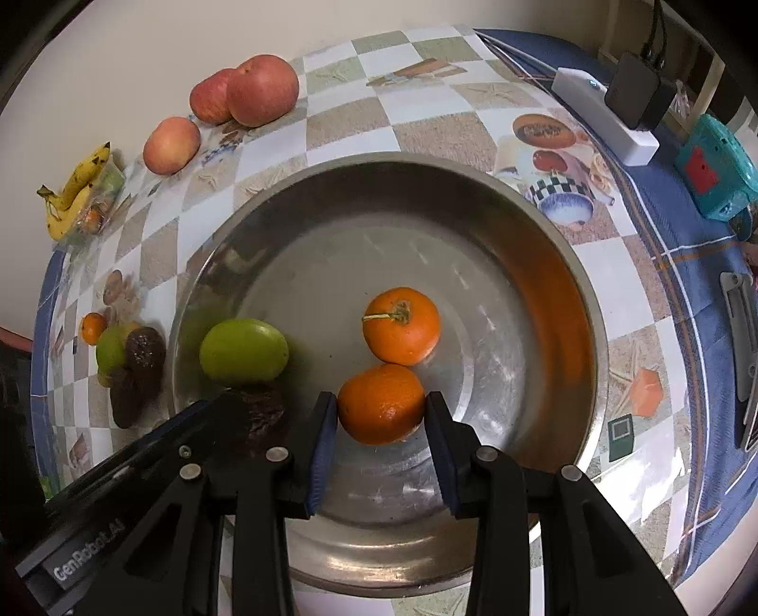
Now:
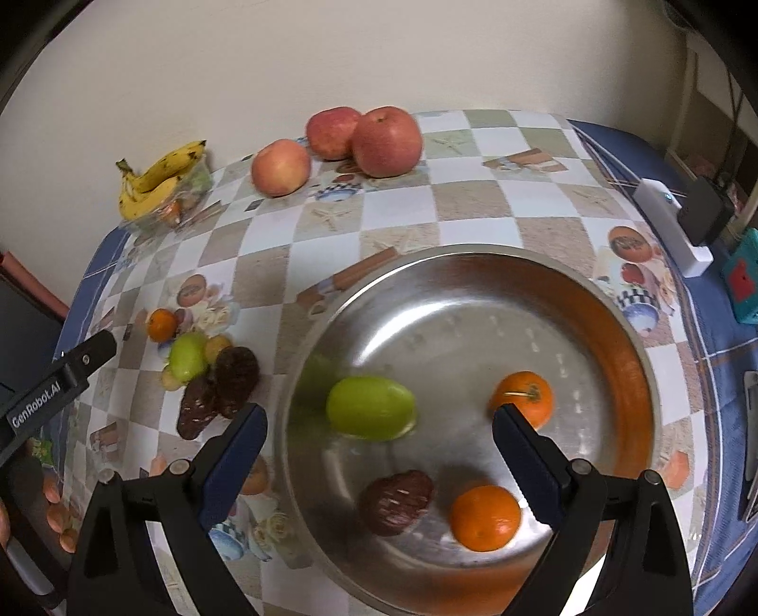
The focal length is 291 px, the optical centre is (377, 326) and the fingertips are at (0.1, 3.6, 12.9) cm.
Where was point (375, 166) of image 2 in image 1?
[247, 116]
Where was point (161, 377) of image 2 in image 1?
[98, 377]
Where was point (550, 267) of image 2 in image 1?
[425, 165]
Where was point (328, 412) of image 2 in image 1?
[201, 364]
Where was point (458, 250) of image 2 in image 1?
[316, 171]
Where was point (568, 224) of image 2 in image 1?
[460, 120]
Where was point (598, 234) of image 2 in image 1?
[499, 125]
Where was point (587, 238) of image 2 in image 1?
[484, 130]
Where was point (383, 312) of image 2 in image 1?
[251, 256]
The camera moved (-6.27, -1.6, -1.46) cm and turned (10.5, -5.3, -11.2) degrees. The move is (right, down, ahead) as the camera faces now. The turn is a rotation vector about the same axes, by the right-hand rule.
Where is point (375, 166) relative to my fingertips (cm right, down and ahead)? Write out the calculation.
Same point in image 1: (247, 116)
Lens distortion: too large to triangulate
Depth by eye: about 26.7 cm
Right of the camera: about -0.2 cm
Down from the camera: about -16.4 cm
Offset = (right, down, depth) - fingertips = (-0.2, -16.4, 26.7) - (0.1, 3.6, 12.9) = (-0.3, -20.0, 13.8) cm
Between the fingers? no
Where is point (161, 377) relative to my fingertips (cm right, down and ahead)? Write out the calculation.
Same point in image 1: (98, 377)
Lens distortion: too large to triangulate
Depth by eye: about 21.8 cm
Right of the camera: about -20.5 cm
Down from the camera: about 4.9 cm
Offset = (right, down, depth) - fingertips = (-20.5, 4.9, 21.8) - (0.1, 3.6, 12.9) = (-20.6, 1.3, 8.9) cm
Between the fingers? no
